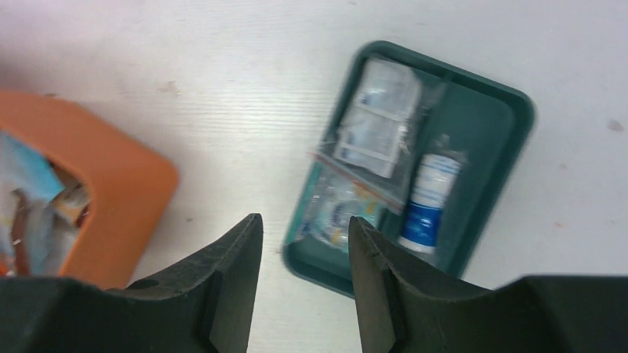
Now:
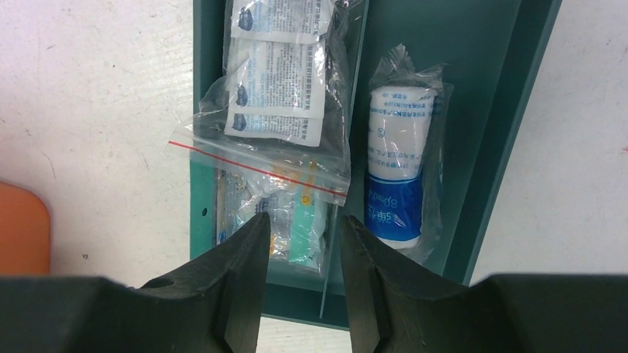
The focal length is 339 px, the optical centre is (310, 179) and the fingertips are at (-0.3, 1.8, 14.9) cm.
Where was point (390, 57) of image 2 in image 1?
[439, 140]
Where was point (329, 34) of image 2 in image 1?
[410, 119]
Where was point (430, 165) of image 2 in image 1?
[448, 206]
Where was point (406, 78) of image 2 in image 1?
[445, 152]
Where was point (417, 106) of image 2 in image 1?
[451, 168]
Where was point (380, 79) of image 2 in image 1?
[429, 150]
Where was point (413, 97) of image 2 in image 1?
[450, 162]
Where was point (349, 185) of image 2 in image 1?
[402, 203]
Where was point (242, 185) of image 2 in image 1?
[329, 192]
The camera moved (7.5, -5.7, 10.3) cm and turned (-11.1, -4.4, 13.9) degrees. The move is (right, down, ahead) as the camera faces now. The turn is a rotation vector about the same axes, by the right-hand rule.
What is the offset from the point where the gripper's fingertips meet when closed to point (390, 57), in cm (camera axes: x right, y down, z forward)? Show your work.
In image 1: (439, 140)
Lens distortion: small
Without the rotation = (439, 140) rotated by (11.1, 4.4, -13.9) degrees = (455, 33)
Disparity in x = 455 − 390 = 65 px
Pixels from centre = 455 − 310 = 145 px
Depth = (focal length × move right − pixels from centre × move ahead) / disparity = (339 × 7.5 − 145 × 10.3) / 65 = (2542.5 − 1493.5) / 65 = 1049 / 65 = 16.1 cm
Right of the camera = (x − centre x) × depth / focal length = (390 − 310) × 16.1 / 339 = 3.8 cm
Down from the camera = (y − centre y) × depth / focal length = (57 − 179) × 16.1 / 339 = -5.8 cm
Offset = (right, down, depth) − fingertips = (3.8, -5.8, 16.1) − (-0.3, 1.8, 14.9) = (4.1, -7.6, 1.2) cm
Is that point where the fingertips would close? no
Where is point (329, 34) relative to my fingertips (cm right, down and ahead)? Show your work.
In image 1: (410, 119)
Lens distortion: small
Without the rotation = (410, 119) rotated by (11.1, 4.4, -13.9) degrees = (419, 18)
Disparity in x = 419 − 329 = 90 px
Pixels from centre = 419 − 310 = 109 px
Depth = (focal length × move right − pixels from centre × move ahead) / disparity = (339 × 7.5 − 109 × 10.3) / 90 = (2542.5 − 1122.7) / 90 = 1419.8 / 90 = 15.8 cm
Right of the camera = (x − centre x) × depth / focal length = (329 − 310) × 15.8 / 339 = 0.9 cm
Down from the camera = (y − centre y) × depth / focal length = (34 − 179) × 15.8 / 339 = -6.8 cm
Offset = (right, down, depth) − fingertips = (0.9, -6.8, 15.8) − (-0.3, 1.8, 14.9) = (1.2, -8.6, 0.9) cm
Is that point where the fingertips would close? no
